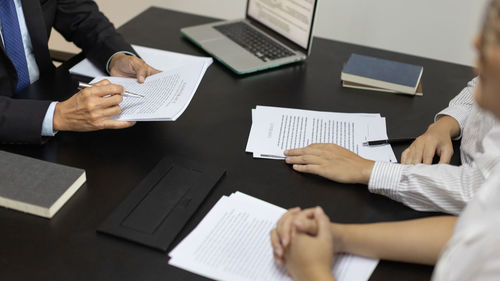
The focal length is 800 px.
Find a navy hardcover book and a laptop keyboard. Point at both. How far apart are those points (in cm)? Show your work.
Navy hardcover book: pixel (382, 73), depth ~ 196.3 cm
Laptop keyboard: pixel (253, 41), depth ~ 211.3 cm
Gap in the image plane ~ 33.0 cm
Depth gap = 211.3 - 196.3 = 15.0 cm
Straight-line distance = sqrt(gap in the image plane**2 + depth gap**2) = sqrt(33.0**2 + 15.0**2) = 36.2 cm
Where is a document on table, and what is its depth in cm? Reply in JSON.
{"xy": [316, 130], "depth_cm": 175.2}
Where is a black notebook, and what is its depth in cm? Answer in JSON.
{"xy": [162, 203], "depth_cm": 151.3}
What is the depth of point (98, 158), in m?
1.634
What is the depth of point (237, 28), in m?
2.198
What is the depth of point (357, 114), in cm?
182.8
